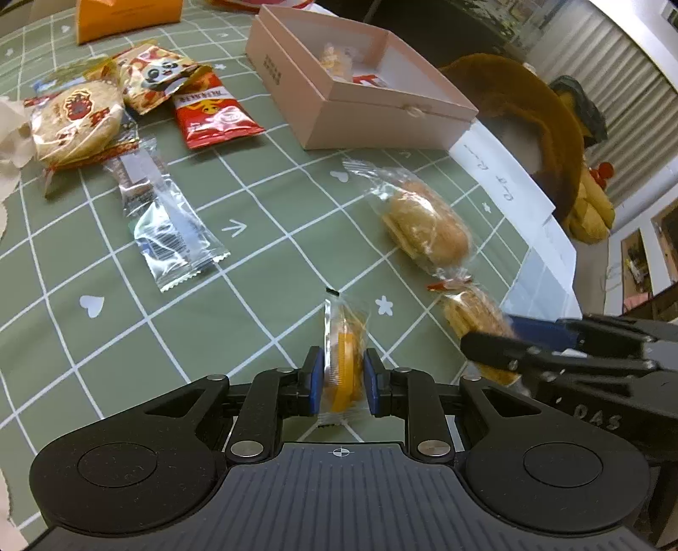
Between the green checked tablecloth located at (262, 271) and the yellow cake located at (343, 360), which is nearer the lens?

yellow cake

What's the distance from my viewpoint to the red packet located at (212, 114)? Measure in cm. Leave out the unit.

22

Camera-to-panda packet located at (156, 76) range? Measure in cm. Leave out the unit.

19

